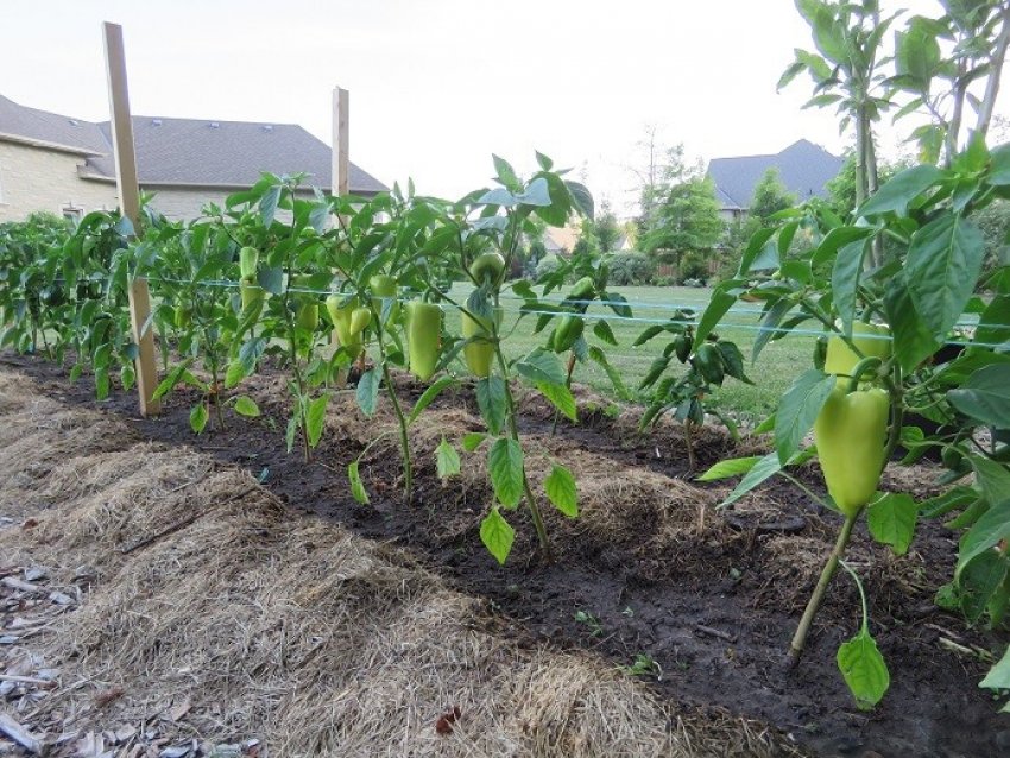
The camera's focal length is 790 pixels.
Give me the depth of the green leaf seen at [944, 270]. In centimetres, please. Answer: It's 61 centimetres away.
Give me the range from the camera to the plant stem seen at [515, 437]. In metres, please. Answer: The plant stem seen at [515, 437] sits about 1.02 metres away.
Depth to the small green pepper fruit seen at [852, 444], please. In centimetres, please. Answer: 70 centimetres, roughly.
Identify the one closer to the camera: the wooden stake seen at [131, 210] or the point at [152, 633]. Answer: Closer: the point at [152, 633]
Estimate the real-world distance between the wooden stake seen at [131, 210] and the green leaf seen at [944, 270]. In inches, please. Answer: Just about 64 inches.
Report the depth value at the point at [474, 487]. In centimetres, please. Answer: The point at [474, 487] sits about 132 centimetres away.
